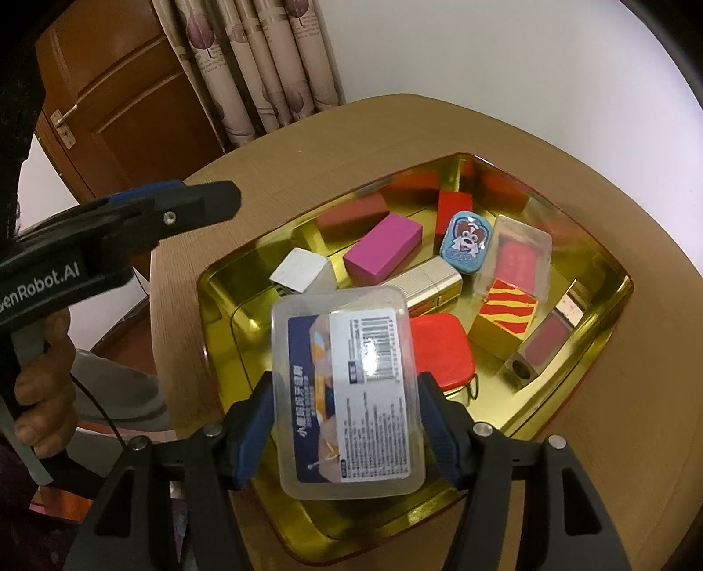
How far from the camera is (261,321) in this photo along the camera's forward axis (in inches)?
8.65

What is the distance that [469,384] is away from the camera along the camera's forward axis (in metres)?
0.16

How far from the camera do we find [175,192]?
9.4 cm

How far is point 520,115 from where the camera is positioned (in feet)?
1.14

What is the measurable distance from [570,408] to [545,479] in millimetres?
143

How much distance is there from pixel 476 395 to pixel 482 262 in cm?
9.5

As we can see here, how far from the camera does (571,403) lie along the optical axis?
143 mm

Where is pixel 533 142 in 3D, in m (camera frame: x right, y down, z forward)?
(0.299, -0.262, 0.326)

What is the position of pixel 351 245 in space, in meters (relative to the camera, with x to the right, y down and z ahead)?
(-0.003, -0.050, 0.250)

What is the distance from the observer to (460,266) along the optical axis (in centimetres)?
18.8

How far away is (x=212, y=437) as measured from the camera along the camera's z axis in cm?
6.9

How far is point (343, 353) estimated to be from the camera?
0.11m

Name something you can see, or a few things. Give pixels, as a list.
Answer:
- clear box (352, 395)

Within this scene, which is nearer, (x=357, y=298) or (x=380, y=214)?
(x=357, y=298)

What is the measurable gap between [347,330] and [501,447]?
0.245 feet

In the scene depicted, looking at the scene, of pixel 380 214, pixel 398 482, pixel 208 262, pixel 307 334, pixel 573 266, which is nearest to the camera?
pixel 398 482

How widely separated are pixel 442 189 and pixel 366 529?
0.30 meters

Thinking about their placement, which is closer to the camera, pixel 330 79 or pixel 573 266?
pixel 573 266
